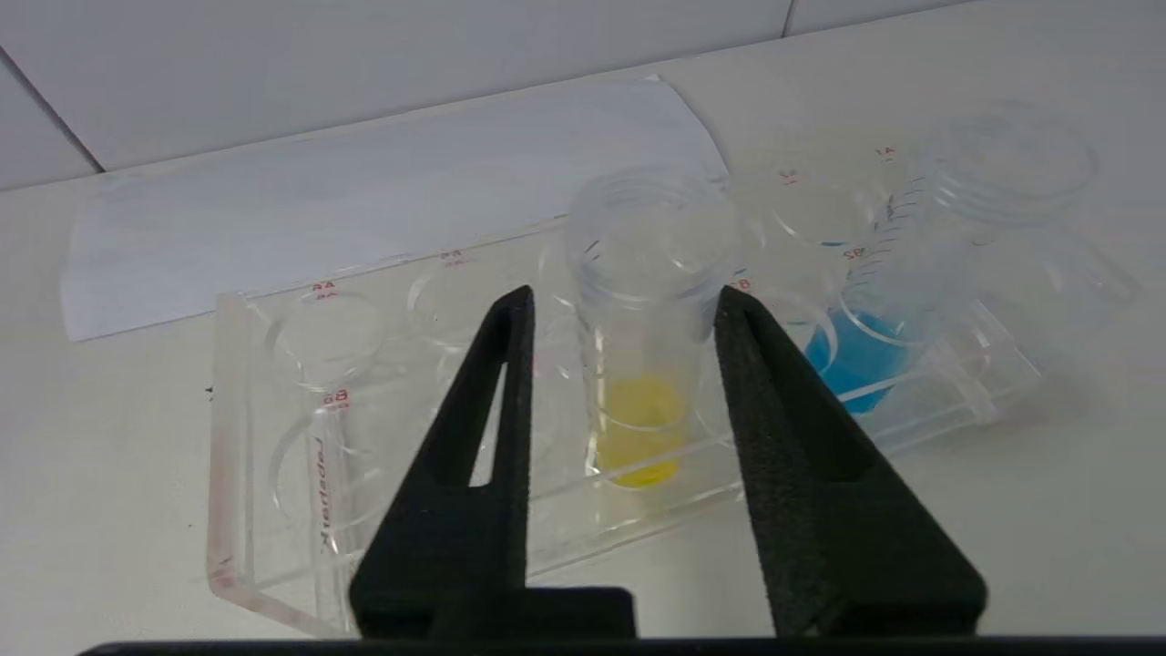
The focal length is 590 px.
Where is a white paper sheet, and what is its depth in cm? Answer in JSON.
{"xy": [269, 215], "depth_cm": 27.6}
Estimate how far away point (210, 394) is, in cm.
22.5
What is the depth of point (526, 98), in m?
0.330
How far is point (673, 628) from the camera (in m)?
0.178
